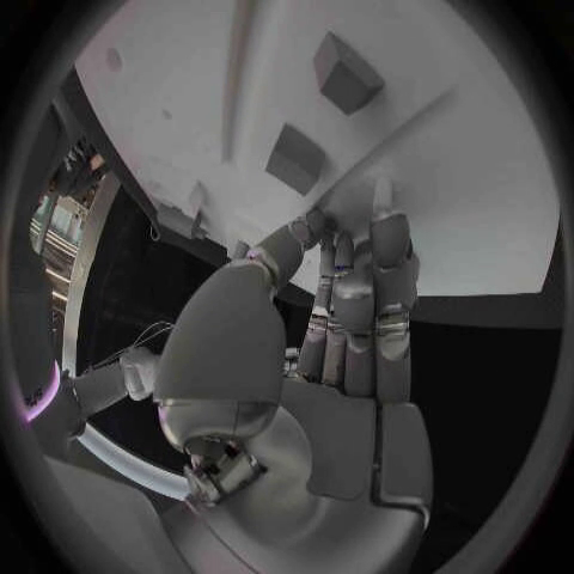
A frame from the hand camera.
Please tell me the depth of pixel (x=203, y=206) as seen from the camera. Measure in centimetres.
It's 17.0 centimetres away.
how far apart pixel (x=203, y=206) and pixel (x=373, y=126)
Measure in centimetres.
18.7 centimetres or so.
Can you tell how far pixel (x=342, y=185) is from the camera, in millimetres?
That's 87 millimetres.
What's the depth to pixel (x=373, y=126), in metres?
It's about 0.044 metres away.
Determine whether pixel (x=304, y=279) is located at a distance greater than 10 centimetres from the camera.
Yes.
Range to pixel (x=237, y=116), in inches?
Depth: 2.6 inches.
